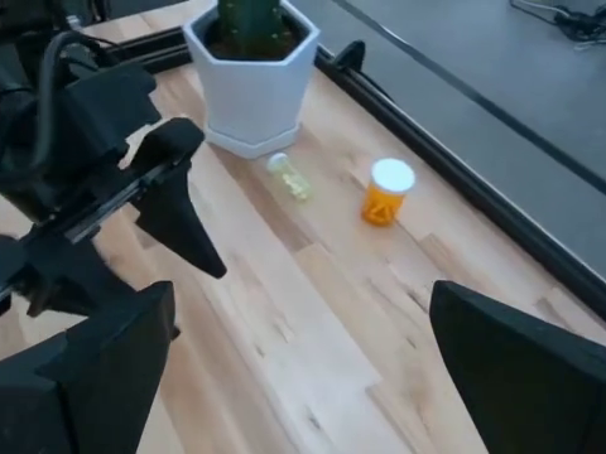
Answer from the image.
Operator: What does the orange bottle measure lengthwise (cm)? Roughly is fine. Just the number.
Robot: 8
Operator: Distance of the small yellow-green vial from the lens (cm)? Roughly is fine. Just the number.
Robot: 51
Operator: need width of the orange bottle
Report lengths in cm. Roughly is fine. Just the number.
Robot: 4
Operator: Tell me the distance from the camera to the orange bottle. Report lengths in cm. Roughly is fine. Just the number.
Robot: 41
